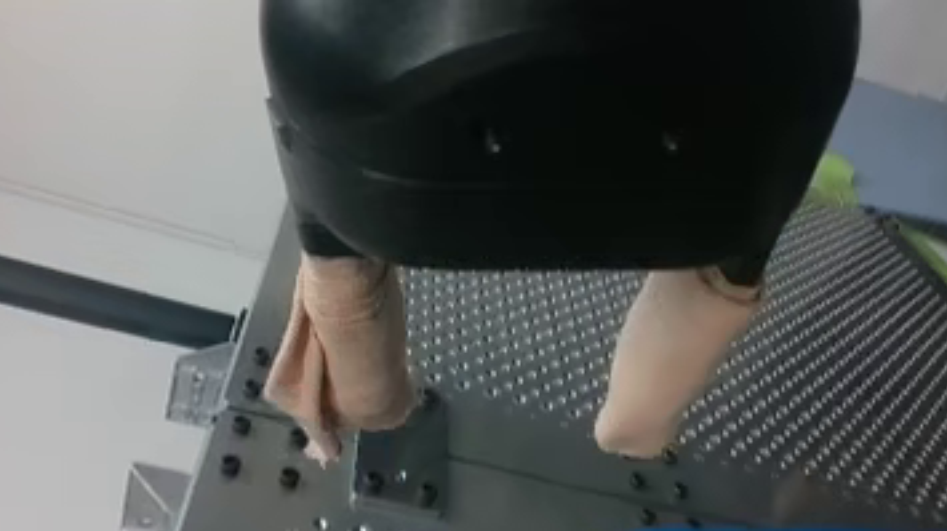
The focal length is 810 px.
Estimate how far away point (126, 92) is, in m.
1.51
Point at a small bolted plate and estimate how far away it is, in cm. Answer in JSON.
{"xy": [404, 473], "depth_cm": 43.9}
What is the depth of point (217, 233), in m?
1.71
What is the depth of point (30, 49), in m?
1.45
